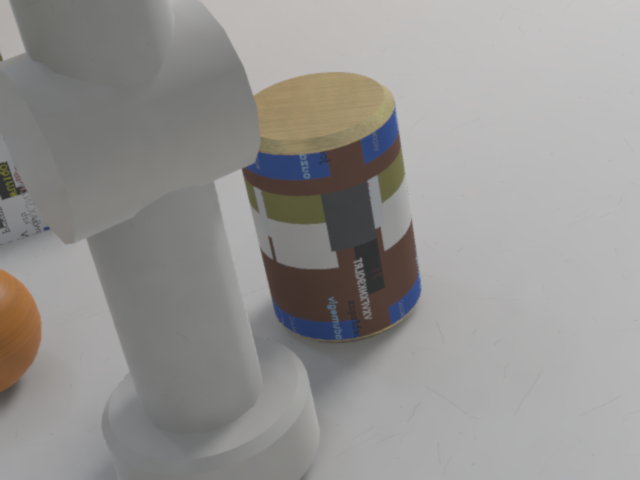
farther target (the surface at (203, 182), the can seen at (333, 207)) - the can seen at (333, 207)
depth of the surface at (543, 1) - 853 mm
the surface at (296, 183) z distance from camera - 497 mm
